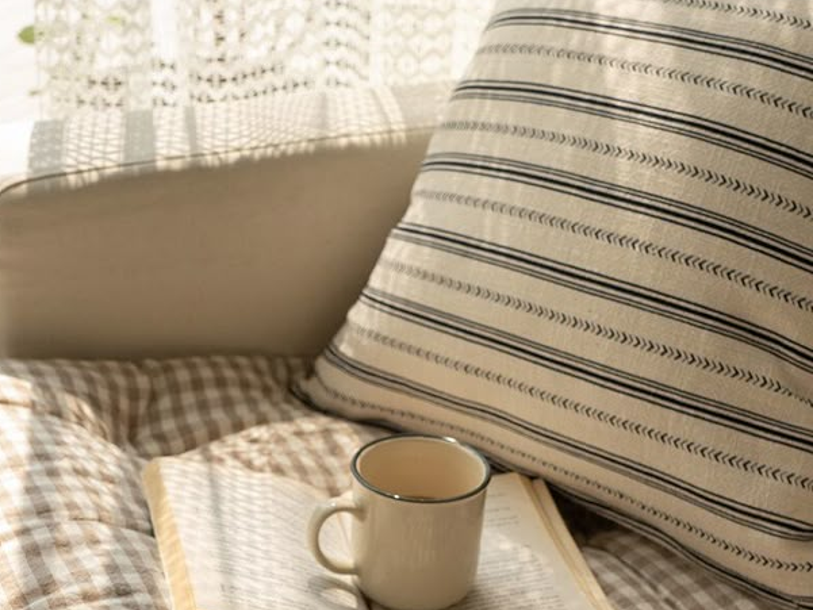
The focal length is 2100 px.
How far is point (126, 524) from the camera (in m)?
1.223
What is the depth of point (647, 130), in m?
1.211
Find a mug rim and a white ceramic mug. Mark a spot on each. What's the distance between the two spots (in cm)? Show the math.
Mug rim: at (422, 497), depth ≈ 121.4 cm
White ceramic mug: at (411, 521), depth ≈ 115.3 cm
Gap in the image plane ≈ 1.8 cm
Depth gap = 121.4 - 115.3 = 6.1 cm
Straight-line distance = sqrt(gap in the image plane^2 + depth gap^2) = sqrt(1.8^2 + 6.1^2) = 6.4 cm
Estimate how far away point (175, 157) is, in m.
1.332
